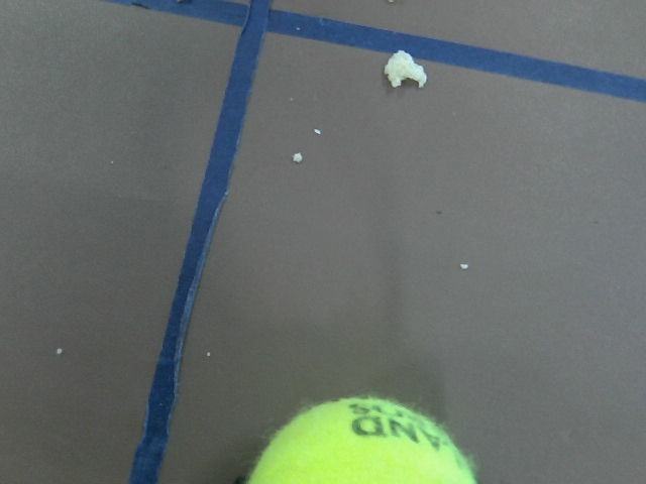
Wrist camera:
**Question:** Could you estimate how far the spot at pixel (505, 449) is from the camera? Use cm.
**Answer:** 16.2 centimetres

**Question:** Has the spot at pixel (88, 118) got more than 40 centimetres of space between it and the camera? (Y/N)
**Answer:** N

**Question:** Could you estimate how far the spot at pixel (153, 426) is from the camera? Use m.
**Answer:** 0.161 metres

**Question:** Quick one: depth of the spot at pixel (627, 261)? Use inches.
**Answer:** 6.9 inches

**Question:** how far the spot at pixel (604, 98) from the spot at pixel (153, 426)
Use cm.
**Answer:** 20.9 centimetres

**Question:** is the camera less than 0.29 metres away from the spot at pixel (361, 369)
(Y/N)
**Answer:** Y

